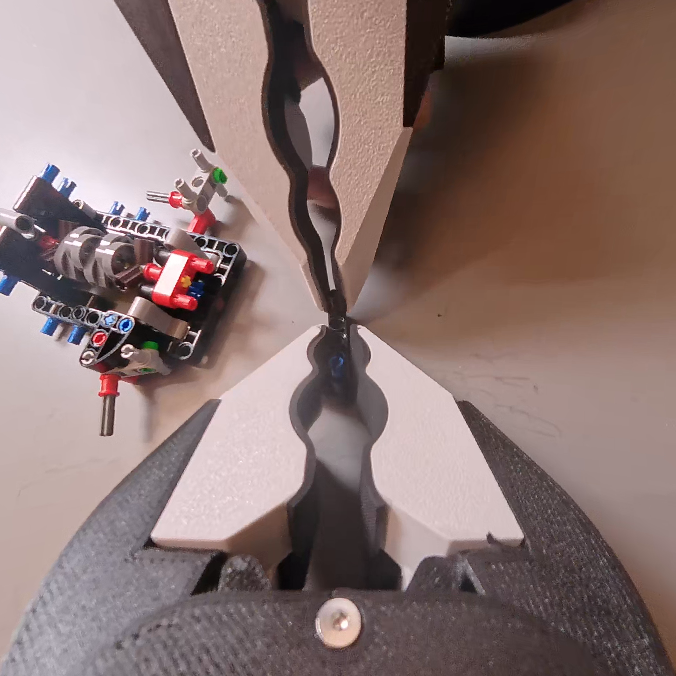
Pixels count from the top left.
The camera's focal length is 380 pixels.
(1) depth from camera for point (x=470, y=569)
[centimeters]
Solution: It's 5.7 centimeters away.
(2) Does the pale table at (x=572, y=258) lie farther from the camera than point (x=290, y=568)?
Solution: yes
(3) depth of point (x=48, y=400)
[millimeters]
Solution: Looks like 165 millimeters.
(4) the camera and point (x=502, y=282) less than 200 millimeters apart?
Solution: yes
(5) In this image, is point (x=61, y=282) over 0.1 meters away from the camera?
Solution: yes
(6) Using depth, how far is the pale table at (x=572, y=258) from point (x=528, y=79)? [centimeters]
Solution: It comes to 9.8 centimeters.
